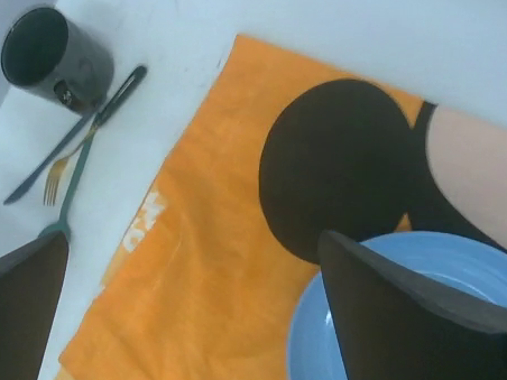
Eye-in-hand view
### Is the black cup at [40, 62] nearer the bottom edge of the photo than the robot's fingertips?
No

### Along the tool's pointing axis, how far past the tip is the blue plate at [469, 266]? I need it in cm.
7.4 centimetres

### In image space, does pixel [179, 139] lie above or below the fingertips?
Above

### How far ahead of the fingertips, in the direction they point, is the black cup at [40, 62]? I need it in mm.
327 millimetres

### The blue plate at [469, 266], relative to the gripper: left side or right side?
Right

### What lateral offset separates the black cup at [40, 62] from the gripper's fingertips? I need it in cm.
16.6 centimetres left

